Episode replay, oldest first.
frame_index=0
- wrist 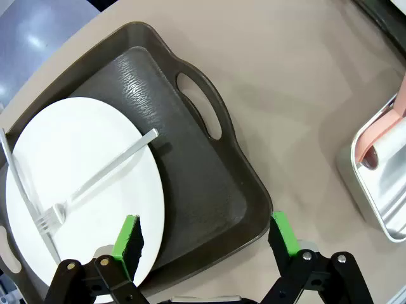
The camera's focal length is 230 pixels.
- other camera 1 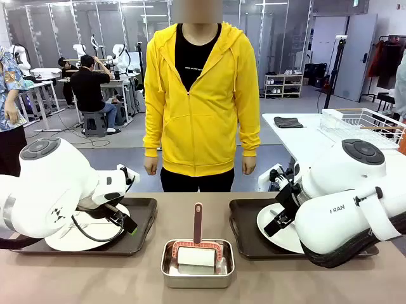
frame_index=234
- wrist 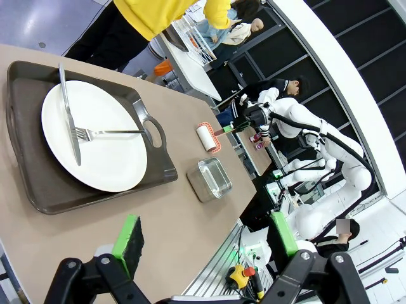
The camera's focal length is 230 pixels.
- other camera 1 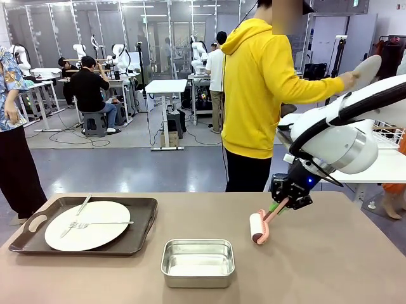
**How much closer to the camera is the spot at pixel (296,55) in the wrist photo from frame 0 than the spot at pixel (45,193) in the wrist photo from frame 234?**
1.6 inches

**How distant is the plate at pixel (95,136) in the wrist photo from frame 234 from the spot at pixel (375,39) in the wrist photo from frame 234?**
184.2 inches

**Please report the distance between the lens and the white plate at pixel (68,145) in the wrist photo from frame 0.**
9.9 inches

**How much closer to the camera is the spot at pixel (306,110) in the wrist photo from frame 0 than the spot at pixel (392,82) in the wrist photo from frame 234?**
108.4 inches

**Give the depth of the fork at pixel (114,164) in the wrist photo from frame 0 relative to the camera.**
9.3 inches

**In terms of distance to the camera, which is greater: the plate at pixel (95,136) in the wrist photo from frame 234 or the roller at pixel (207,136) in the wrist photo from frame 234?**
the roller

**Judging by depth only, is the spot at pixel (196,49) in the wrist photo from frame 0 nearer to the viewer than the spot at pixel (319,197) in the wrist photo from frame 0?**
no

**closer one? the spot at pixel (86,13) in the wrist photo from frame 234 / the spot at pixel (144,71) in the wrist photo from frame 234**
the spot at pixel (86,13) in the wrist photo from frame 234

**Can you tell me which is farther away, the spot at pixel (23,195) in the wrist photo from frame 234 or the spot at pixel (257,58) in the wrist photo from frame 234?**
the spot at pixel (257,58) in the wrist photo from frame 234

